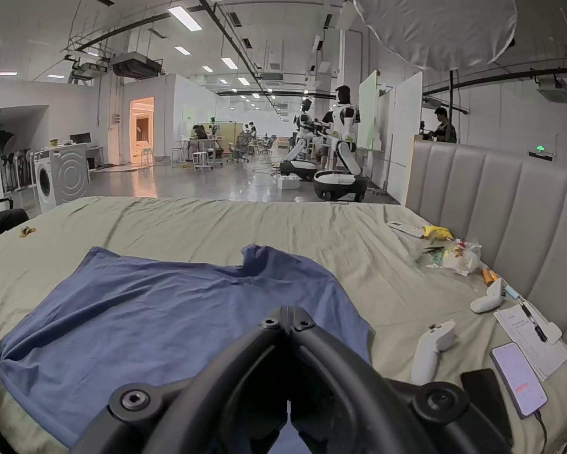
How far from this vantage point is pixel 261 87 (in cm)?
648.8

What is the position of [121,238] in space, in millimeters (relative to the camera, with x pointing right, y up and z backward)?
(-523, -45, -597)

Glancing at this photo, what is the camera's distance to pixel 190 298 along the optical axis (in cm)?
40.1

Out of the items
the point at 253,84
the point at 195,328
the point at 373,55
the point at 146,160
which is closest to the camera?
the point at 195,328

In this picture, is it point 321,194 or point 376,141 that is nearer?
point 321,194

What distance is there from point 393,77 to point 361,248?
720.7cm

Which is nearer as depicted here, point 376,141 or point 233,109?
point 376,141

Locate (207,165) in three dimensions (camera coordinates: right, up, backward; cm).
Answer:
(-193.0, 152.7, -522.7)

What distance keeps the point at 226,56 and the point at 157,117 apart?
3.043m

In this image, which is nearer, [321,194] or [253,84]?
[321,194]

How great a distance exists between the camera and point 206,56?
5784 mm

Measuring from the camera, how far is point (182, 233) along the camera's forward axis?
67.4 cm

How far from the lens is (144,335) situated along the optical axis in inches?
11.76

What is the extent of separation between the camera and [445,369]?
9.51 inches

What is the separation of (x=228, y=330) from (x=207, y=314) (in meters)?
0.057

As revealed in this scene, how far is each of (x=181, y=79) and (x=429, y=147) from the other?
7639 millimetres

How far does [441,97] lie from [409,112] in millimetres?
6894

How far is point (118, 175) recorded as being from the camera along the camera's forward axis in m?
4.693

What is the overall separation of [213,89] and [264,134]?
2.670 meters

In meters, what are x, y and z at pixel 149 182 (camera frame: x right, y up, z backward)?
(-2.768, 0.869, -3.990)

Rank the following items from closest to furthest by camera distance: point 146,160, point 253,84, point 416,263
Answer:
point 416,263 → point 146,160 → point 253,84

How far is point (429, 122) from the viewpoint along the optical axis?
18.554 feet

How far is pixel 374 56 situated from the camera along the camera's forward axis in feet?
15.225
